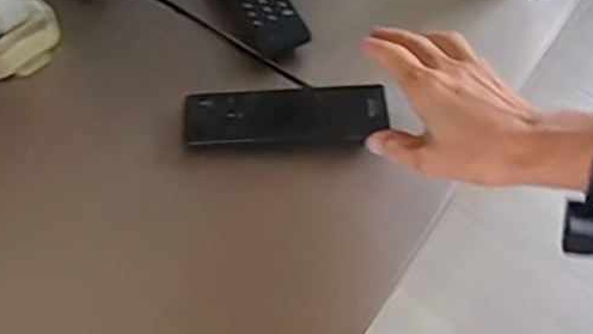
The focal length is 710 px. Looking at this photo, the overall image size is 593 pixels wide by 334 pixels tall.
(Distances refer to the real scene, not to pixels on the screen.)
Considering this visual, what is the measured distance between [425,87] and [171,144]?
192 mm

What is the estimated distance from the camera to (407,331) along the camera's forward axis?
1.233 meters

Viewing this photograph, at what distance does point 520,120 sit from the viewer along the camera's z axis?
0.420 meters

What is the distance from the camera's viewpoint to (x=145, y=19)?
0.574m

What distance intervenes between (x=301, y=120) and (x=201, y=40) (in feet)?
0.382

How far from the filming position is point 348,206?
0.519m

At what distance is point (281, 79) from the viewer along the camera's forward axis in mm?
555

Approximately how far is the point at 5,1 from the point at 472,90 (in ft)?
1.059

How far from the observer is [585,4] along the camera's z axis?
1.572 meters

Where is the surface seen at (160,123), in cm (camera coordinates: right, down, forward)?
(-10.2, -3.2, 53.2)

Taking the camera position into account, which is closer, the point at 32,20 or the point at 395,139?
the point at 395,139

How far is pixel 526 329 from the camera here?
1.227 metres

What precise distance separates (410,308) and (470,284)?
0.366 feet

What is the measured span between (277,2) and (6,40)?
20.8cm

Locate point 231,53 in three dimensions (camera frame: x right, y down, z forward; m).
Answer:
(-0.052, -0.091, 0.564)

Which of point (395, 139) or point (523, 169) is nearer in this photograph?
point (523, 169)

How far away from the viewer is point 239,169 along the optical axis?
51.9 cm

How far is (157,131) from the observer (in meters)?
0.529

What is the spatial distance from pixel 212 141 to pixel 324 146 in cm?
8.1

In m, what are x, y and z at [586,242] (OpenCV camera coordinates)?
(0.174, 0.045, 0.429)

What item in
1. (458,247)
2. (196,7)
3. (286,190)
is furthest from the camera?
(458,247)

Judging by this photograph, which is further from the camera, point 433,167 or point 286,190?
point 286,190

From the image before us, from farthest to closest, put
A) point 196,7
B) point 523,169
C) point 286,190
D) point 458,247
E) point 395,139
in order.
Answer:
1. point 458,247
2. point 196,7
3. point 286,190
4. point 395,139
5. point 523,169
